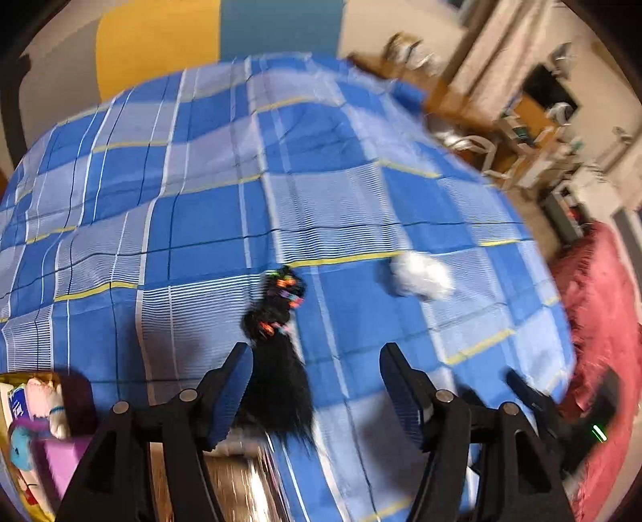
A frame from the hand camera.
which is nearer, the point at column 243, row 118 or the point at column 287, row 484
the point at column 287, row 484
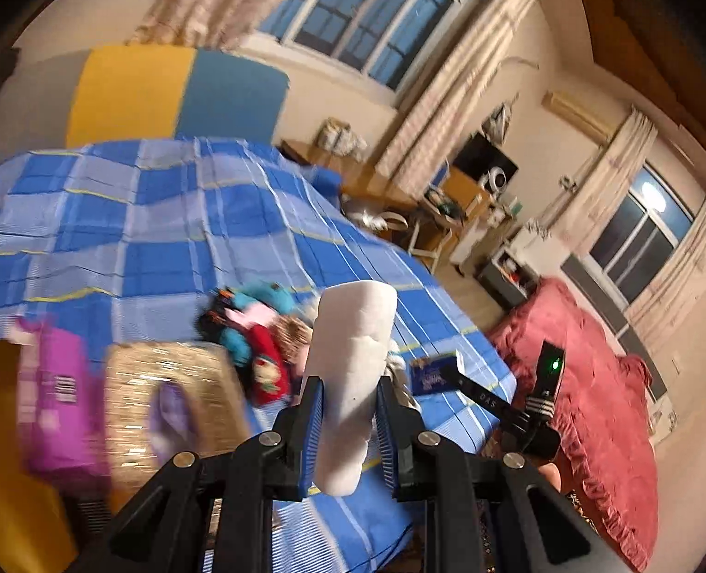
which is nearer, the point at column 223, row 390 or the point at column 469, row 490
the point at column 469, row 490
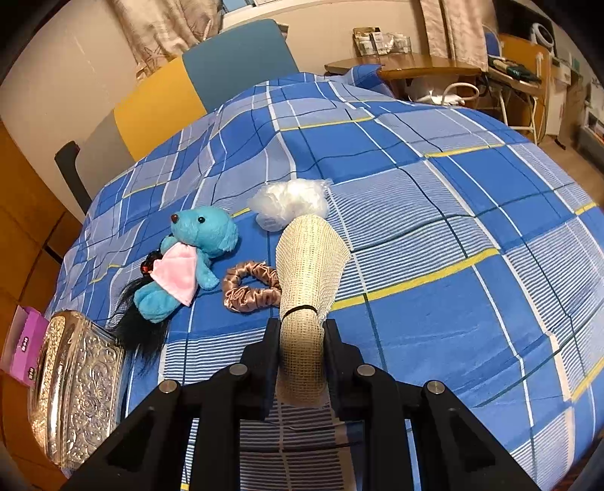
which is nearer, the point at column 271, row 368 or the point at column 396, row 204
the point at column 271, row 368
